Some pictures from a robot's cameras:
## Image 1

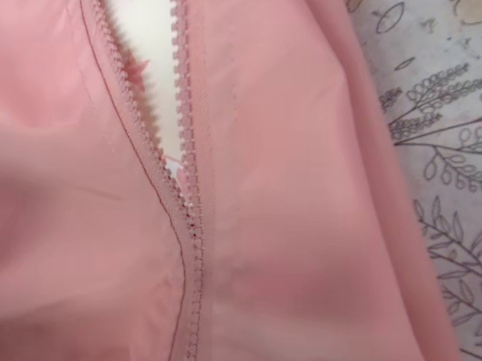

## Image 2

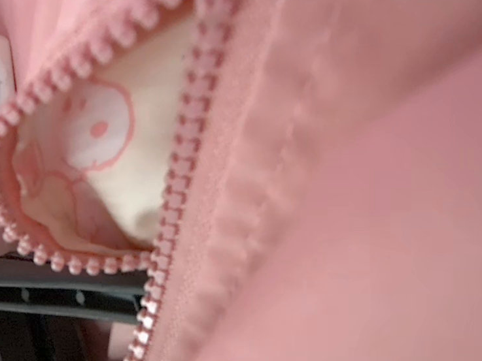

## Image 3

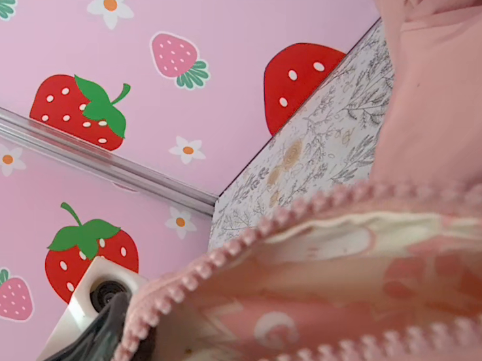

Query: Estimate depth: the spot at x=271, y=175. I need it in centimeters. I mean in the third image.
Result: It's about 63.9 cm away.
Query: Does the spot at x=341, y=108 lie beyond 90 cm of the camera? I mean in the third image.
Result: No.
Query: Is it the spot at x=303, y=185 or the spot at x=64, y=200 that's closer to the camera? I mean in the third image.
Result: The spot at x=303, y=185 is closest.
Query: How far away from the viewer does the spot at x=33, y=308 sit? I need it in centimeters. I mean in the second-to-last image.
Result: Around 9.4 cm.
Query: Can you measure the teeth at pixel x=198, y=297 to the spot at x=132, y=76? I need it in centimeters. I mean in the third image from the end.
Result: Straight line: 7.4 cm.
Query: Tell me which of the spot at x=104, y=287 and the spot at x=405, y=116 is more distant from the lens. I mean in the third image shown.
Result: Farther: the spot at x=405, y=116
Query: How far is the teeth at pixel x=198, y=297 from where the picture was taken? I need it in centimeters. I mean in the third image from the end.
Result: About 14.1 cm.
